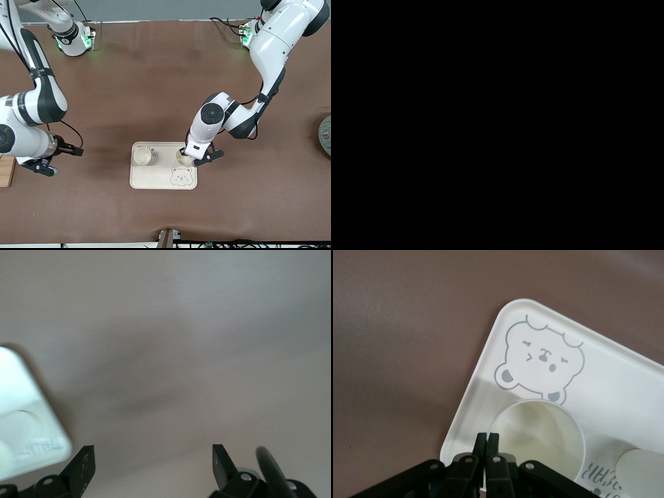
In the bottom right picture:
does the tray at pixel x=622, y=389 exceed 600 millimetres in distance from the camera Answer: no
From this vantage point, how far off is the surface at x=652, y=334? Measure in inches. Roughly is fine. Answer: 10
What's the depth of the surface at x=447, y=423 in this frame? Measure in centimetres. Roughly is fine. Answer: 23
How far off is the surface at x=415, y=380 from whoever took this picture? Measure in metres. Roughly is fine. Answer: 0.22
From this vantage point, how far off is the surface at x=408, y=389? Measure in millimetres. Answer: 223
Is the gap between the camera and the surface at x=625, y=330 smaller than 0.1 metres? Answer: no
